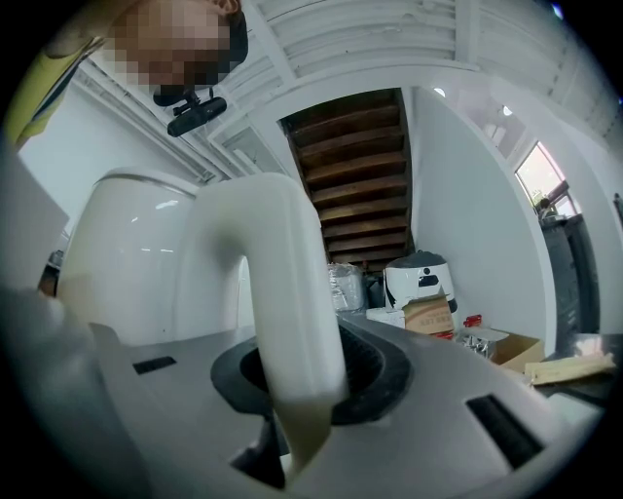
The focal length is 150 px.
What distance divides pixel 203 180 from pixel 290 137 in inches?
54.81

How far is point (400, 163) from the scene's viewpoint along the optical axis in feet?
4.474

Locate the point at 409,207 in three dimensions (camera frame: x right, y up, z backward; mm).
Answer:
(1196, 492, -1610)

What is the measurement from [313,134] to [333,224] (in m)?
1.207

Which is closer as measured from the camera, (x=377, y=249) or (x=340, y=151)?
(x=340, y=151)

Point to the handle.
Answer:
(276, 284)

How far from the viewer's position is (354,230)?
2026 mm

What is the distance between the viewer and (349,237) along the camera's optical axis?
221.9 cm

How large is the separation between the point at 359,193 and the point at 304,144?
883 millimetres

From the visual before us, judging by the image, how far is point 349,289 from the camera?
1.269 metres

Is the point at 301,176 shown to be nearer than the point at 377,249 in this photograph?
Yes

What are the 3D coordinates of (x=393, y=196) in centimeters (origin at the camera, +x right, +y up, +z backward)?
(103.1, 64.3, -169.4)

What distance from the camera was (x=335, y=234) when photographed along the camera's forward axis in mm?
2116

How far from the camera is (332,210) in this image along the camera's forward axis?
196.4cm

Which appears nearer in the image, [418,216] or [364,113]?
[364,113]

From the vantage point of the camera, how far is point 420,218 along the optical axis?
167.6 cm

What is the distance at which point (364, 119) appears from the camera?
1182mm

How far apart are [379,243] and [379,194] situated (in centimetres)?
73.4
